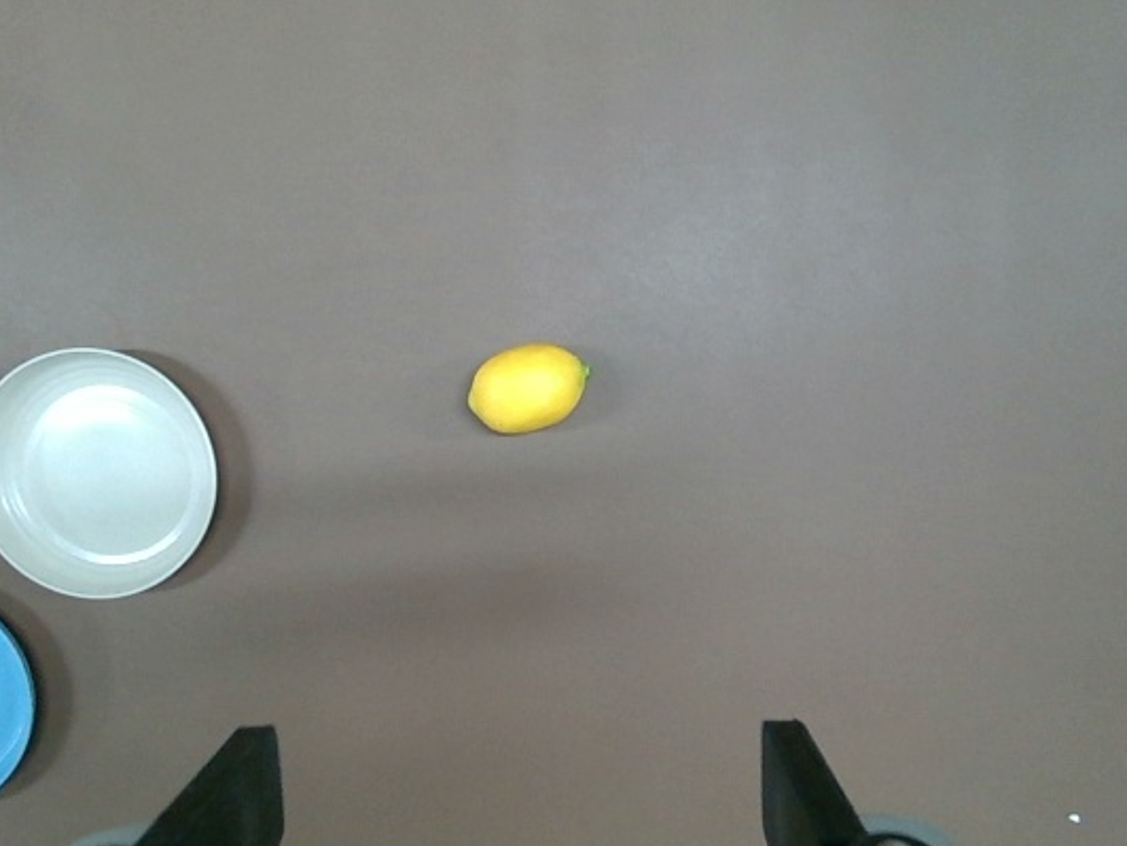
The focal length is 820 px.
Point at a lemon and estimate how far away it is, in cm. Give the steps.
Position in the image: (526, 389)
Edge pixels: (471, 389), (583, 389)
Span in pixels = 583 − 471 = 112 px
True span ≈ 8.1 cm
Distance = focal length × true span ÷ span in pixels = 820 × 8.1 ÷ 112 = 59.3 cm
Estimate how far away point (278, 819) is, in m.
0.149
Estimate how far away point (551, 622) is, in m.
0.663
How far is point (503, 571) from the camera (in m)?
0.659
